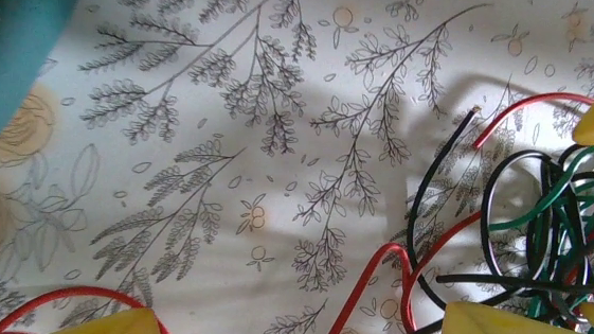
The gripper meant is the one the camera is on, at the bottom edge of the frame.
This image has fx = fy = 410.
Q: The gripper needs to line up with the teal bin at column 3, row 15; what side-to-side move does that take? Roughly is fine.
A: left: 9 centimeters
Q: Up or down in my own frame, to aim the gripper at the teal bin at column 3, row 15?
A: up
